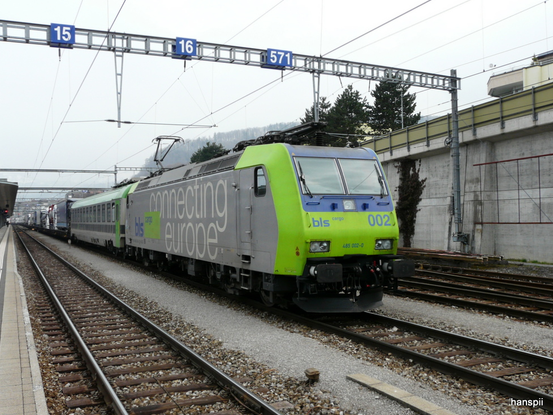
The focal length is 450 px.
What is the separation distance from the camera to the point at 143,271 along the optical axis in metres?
17.4

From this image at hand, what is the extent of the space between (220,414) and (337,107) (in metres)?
40.5

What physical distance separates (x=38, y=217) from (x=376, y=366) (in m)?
84.6

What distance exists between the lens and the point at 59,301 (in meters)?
11.3

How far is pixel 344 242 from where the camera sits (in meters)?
8.02

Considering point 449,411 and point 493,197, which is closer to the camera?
point 449,411

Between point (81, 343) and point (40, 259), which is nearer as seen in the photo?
point (81, 343)

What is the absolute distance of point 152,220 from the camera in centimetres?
1574

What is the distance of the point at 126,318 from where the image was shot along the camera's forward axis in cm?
951

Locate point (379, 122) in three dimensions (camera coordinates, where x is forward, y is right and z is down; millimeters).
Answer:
(42570, 9597, -7963)

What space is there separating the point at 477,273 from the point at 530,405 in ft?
35.6

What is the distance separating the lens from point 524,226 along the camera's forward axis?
17.8 m

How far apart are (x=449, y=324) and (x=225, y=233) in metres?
4.90

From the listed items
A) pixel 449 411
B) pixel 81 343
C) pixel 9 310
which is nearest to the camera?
pixel 449 411

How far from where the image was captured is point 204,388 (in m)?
5.44

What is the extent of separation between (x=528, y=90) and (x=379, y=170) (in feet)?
37.9

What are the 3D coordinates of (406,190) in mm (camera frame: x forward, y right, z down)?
(24942, 7107, -915)

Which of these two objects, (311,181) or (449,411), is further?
(311,181)

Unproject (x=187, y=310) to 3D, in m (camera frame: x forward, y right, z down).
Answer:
(9.99, -1.96, 2.27)

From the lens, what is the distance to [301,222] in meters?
7.73

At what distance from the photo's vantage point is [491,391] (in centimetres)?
515

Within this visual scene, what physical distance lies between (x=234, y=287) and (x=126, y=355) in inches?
146

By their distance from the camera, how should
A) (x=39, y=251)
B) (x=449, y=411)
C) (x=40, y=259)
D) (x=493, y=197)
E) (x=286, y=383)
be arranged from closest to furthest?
1. (x=449, y=411)
2. (x=286, y=383)
3. (x=493, y=197)
4. (x=40, y=259)
5. (x=39, y=251)
